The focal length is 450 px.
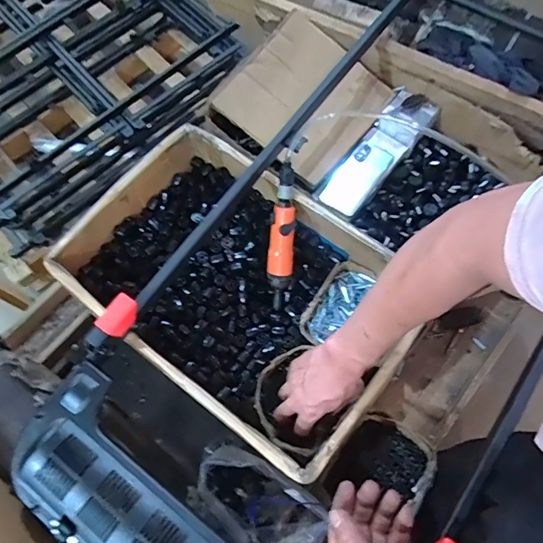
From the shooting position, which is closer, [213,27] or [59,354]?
[59,354]

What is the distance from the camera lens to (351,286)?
2.605ft

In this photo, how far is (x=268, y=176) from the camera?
0.764 m

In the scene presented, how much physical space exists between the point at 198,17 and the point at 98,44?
42.1cm

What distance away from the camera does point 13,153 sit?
175.4 cm

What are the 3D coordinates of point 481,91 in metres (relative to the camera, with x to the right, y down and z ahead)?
(0.382, -0.327, 0.826)

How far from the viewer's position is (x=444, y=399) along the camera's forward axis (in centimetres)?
82.3

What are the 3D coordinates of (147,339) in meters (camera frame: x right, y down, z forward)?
(-0.204, 0.113, 0.742)

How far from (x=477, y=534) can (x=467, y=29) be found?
0.883 metres

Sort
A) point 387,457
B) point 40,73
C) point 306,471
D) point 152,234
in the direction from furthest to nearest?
point 40,73 → point 152,234 → point 387,457 → point 306,471

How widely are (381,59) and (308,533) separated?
867mm

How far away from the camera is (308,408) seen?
62.9cm

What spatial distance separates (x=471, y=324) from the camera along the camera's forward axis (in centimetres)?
86.0

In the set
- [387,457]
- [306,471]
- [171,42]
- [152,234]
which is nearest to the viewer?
[306,471]

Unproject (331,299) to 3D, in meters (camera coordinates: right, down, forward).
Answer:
(0.105, 0.049, 0.800)

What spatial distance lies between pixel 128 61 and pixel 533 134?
171.1 centimetres

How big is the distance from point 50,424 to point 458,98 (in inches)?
34.36

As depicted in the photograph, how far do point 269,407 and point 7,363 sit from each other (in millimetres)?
405

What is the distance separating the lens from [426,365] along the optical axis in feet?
2.777

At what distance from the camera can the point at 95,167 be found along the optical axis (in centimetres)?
169.5

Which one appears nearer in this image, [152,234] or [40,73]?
[152,234]

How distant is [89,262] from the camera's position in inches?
31.12
